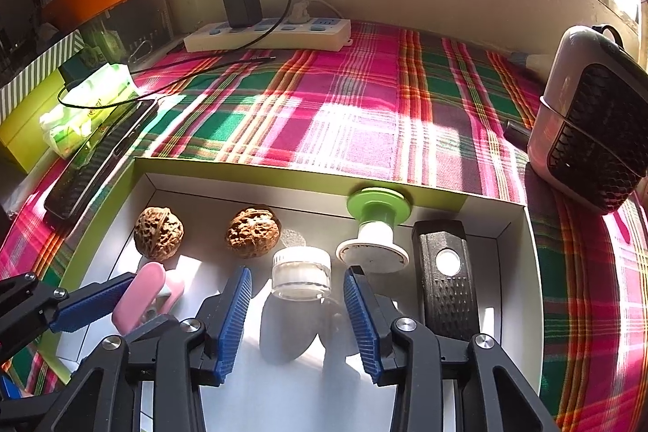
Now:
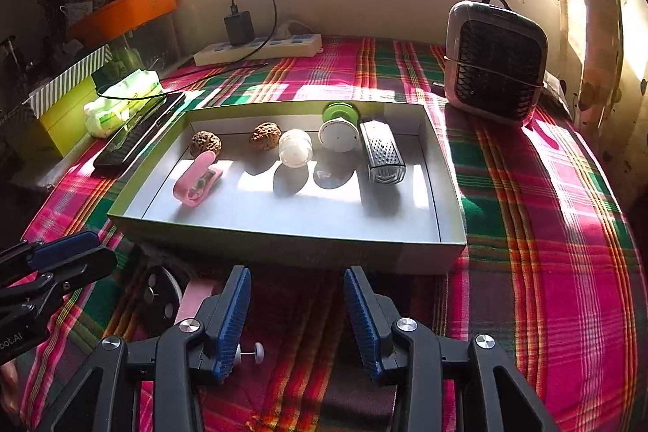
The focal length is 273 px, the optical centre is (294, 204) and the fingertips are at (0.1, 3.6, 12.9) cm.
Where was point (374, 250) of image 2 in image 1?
out of view
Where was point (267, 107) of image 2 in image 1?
[260, 172]
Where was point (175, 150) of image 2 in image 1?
[123, 222]
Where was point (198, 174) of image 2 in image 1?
[142, 304]
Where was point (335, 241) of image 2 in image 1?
out of view
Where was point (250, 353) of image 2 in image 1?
out of view
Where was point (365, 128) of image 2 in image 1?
[429, 255]
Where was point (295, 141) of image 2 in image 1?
[302, 271]
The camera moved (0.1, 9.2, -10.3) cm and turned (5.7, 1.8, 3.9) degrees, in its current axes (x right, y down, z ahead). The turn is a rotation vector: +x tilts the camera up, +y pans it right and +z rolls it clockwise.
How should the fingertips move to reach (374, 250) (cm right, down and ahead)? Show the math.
Match in image 1: out of view, so can't triangulate
Depth ≈ 13.8 cm
Right of the camera ≈ 4.2 cm
Down from the camera ≈ 2.4 cm
From the fingertips = (right, down, depth) − fingertips = (4.2, 2.4, 13.8) − (0.1, 3.6, 12.9) = (4.1, -1.2, 0.9) cm
Between the fingers? maybe
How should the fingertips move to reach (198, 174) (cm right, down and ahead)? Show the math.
Match in image 1: (142, 304)
Lens distortion: too large to triangulate
Depth ≈ 20.7 cm
Right of the camera ≈ -7.7 cm
Down from the camera ≈ -2.4 cm
From the fingertips = (right, down, depth) − fingertips = (-7.7, -2.4, 20.7) − (0.1, 3.6, 12.9) = (-7.8, -6.0, 7.8) cm
Between the fingers? no
